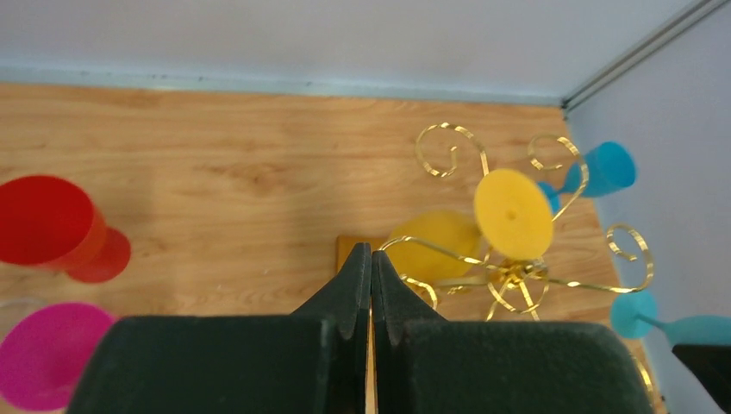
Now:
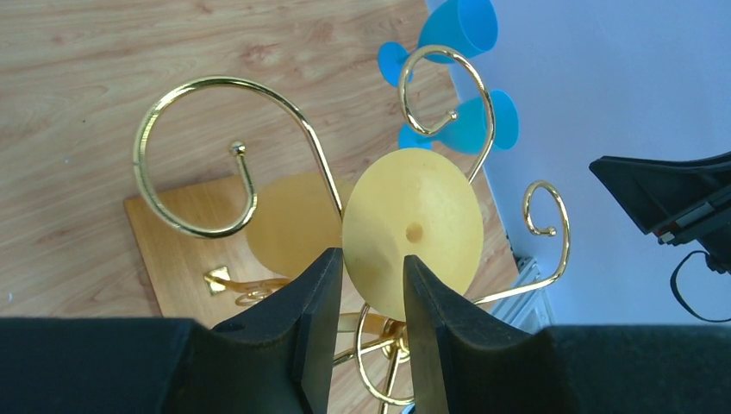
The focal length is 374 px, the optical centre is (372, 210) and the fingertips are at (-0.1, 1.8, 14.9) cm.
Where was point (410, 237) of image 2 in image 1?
[508, 217]
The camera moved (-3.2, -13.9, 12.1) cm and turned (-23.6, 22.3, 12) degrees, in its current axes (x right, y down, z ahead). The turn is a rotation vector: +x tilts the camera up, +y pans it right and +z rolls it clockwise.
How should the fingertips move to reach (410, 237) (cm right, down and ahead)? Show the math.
In image 1: (508, 217)
Lens distortion: small
With the camera's turn undone = (508, 217) rotated by (23.6, -22.3, -12) degrees = (343, 44)
Disparity in y = 44 - 237 = -193 px
Pixels from centre = 44 - 210 = -166 px
Depth = (focal length * move down - pixels from centre * move ahead) / disparity = (374 * (-13.9) - (-166) * 12.1) / (-193) = (-5198.6 - (-2008.6)) / (-193) = -3190 / (-193) = 16.5 cm
Right of the camera = (x - centre x) * depth / focal length = (410 - 372) * 16.5 / 374 = 1.7 cm
Down from the camera = (y - centre y) * depth / focal length = (237 - 210) * 16.5 / 374 = 1.2 cm
Offset = (right, down, depth) - fingertips = (1.7, 1.2, 16.5) - (-0.1, 1.8, 14.9) = (1.8, -0.6, 1.6) cm
Is that point where the fingertips would close? no
